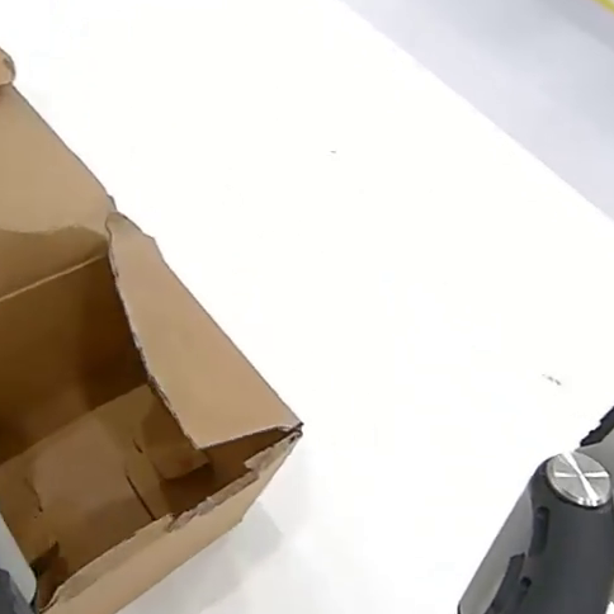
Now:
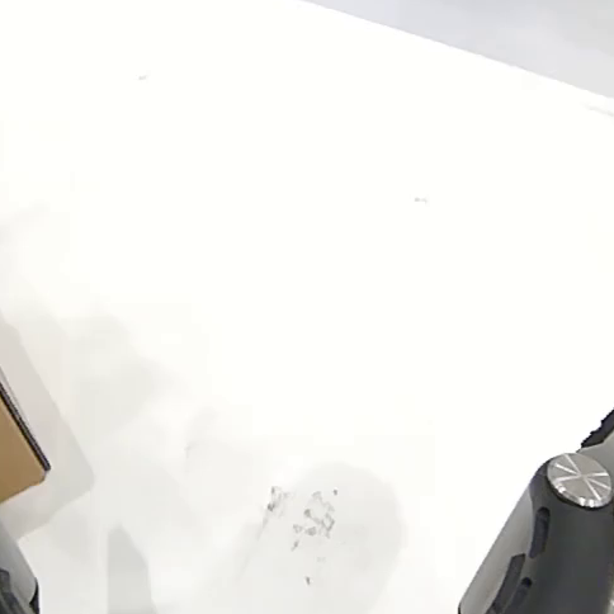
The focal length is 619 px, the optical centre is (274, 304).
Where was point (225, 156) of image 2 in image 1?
[385, 275]
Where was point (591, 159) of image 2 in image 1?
out of view
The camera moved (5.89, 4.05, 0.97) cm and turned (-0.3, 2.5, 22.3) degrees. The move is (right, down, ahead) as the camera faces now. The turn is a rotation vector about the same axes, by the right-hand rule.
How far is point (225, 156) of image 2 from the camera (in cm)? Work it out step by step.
Match in image 1: (385, 275)
Lens distortion: small
Without the rotation = (385, 275) rotated by (0.3, -2.5, -22.3) degrees = (338, 237)
Disparity in x = 338 - 225 = 113 px
Pixels from centre = 338 - 274 = 64 px
Depth = (focal length · move right - pixels from centre · move ahead) / disparity = (619 · 5.89 - 64 · 0.97) / 113 = (3645.91 - 62.08) / 113 = 3583.83 / 113 = 31.7 cm
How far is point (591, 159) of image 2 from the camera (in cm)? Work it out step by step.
Match in image 1: out of view, so can't triangulate
Depth ≈ 31.9 cm
